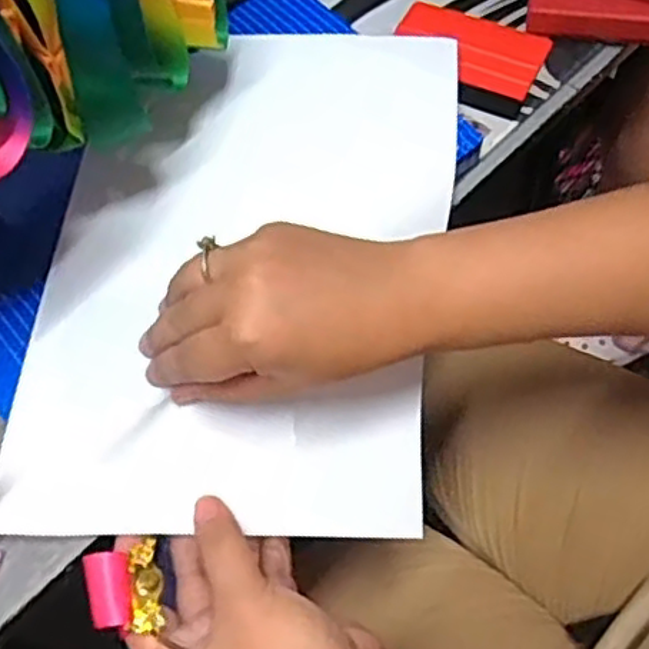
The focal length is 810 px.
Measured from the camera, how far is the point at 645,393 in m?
0.55

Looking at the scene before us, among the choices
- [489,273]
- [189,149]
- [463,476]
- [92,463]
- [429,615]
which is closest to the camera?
[489,273]

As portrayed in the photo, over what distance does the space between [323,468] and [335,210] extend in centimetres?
14.2

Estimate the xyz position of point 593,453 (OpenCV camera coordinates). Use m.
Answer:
(0.179, 0.085, 0.527)

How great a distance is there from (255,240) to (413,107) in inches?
6.73

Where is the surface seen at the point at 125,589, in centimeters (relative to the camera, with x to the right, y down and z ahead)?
(-8.7, 11.6, 37.6)

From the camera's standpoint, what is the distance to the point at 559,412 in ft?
1.77

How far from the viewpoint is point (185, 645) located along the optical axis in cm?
37.3

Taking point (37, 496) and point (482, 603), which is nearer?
point (37, 496)

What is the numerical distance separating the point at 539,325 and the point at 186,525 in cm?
19.1

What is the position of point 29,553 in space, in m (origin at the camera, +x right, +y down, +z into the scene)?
(-0.135, 0.106, 0.398)

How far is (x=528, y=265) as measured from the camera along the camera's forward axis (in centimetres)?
35.9

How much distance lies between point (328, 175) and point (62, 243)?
0.15m

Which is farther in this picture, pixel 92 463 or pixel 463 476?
pixel 463 476

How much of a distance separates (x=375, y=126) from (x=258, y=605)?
0.886ft

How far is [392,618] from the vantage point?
0.52 metres

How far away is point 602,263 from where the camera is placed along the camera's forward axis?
35.4 cm

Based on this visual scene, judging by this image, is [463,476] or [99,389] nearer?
[99,389]

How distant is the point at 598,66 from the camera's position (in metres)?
0.50

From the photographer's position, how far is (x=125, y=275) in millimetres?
429

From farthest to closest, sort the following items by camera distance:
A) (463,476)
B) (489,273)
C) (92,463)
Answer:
(463,476), (92,463), (489,273)

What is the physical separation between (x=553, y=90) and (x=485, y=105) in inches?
1.82

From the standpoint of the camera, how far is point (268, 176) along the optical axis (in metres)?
0.46
